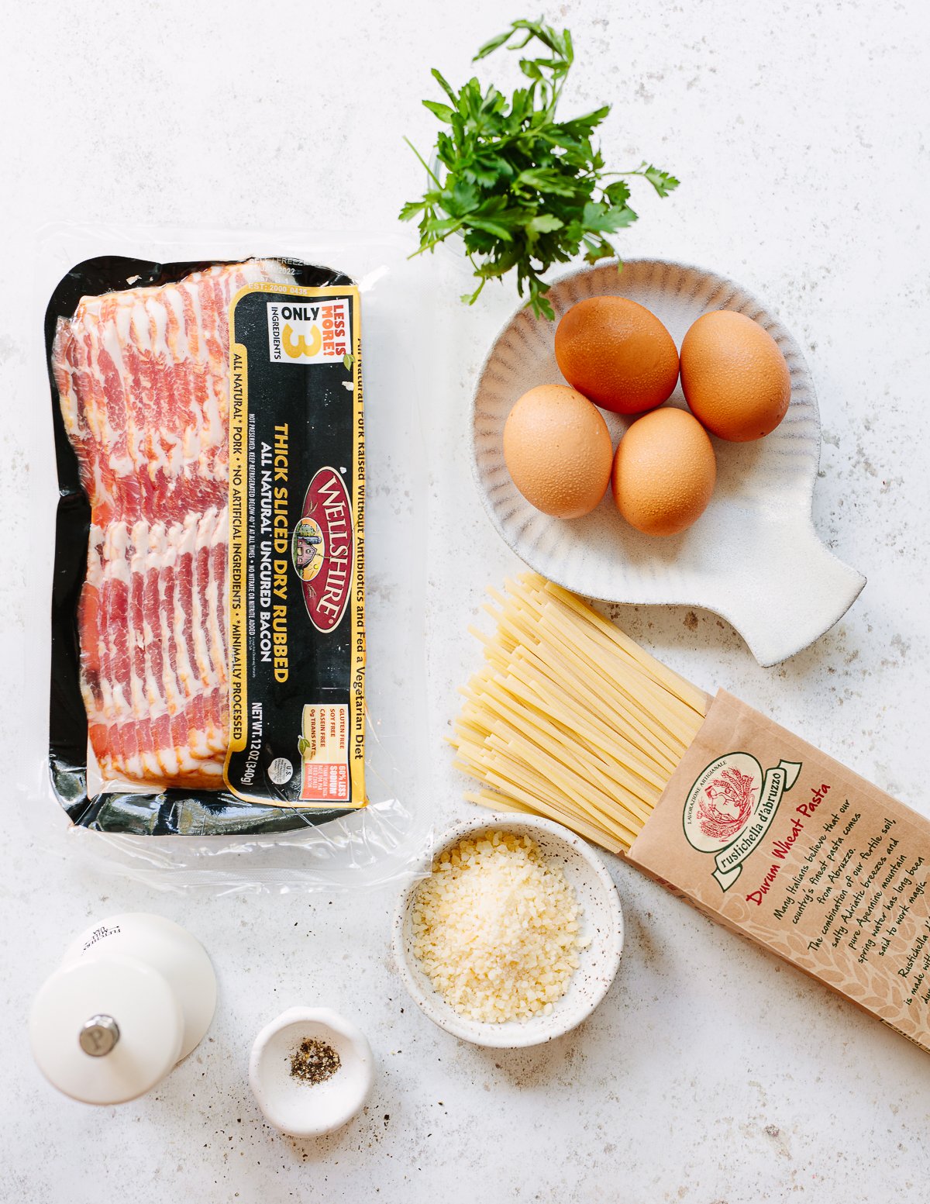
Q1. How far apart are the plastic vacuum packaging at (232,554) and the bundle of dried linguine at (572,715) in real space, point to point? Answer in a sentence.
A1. The direct distance between the plastic vacuum packaging at (232,554) and the bundle of dried linguine at (572,715) works out to 16.1 centimeters.

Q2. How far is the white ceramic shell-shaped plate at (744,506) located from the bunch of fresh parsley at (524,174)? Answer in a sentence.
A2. distance from the white ceramic shell-shaped plate at (744,506) to the bunch of fresh parsley at (524,174) is roughly 17.7 centimeters

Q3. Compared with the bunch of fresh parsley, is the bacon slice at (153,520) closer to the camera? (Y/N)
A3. N

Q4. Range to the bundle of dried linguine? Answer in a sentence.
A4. The z-distance from the camera to the bundle of dried linguine is 53.4 centimeters.

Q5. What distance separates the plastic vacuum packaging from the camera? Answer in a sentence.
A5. Looking through the camera, the plastic vacuum packaging is about 53.5 centimeters away.

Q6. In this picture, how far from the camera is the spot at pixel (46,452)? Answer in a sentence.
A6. The distance between the lens and the spot at pixel (46,452) is 54.6 centimeters.

